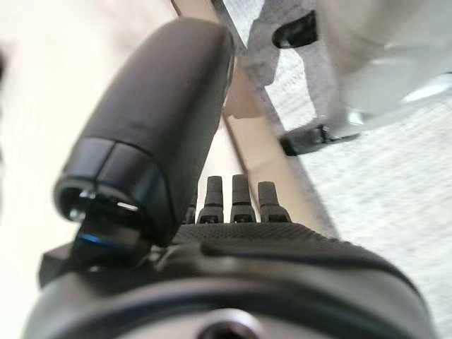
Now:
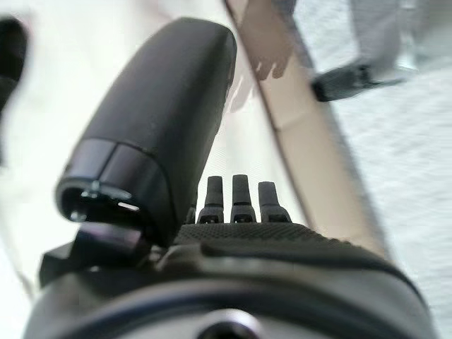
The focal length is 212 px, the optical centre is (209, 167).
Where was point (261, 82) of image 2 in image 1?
[230, 127]
